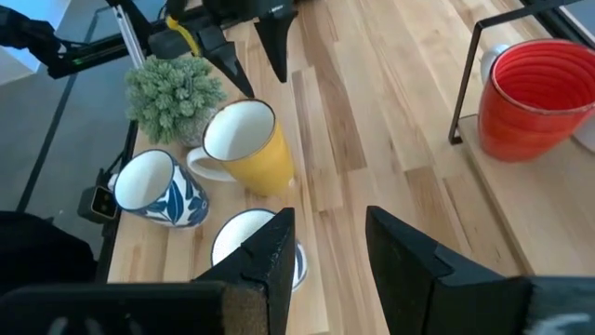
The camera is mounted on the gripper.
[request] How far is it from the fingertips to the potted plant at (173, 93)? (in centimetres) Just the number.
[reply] 39.8
